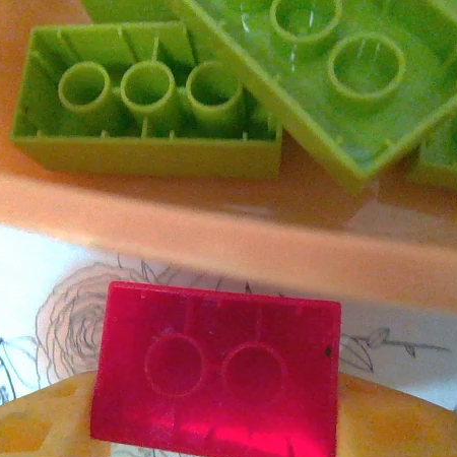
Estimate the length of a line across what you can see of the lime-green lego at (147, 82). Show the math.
Actual size ≈ 3.6 cm
Opposite edges: (145, 173), (149, 22)
Apparent size = √((149 - 145)² + (173 - 22)²) = 151 px
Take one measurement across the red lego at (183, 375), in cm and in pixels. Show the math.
Actual size ≈ 4.7 cm
Opposite edges: (99, 367), (336, 390)
Apparent size = √((336 - 99)² + (390 - 367)²) = 238 px
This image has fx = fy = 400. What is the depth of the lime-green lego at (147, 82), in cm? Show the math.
Distance from the camera = focal length · actual size / apparent size = 400 · 3.6 / 151 = 9.5 cm
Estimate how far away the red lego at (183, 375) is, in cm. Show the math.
Distance from the camera = focal length · actual size / apparent size = 400 · 4.7 / 238 = 7.9 cm
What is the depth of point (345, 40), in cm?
7.2
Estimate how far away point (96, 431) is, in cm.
7.6
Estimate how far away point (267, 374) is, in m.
0.08
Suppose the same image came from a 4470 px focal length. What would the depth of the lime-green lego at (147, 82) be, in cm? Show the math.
Distance from the camera = focal length · actual size / apparent size = 4470 · 3.6 / 151 = 106.6 cm
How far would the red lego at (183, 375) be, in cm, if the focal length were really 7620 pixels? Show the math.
Distance from the camera = focal length · actual size / apparent size = 7620 · 4.7 / 238 = 150.5 cm
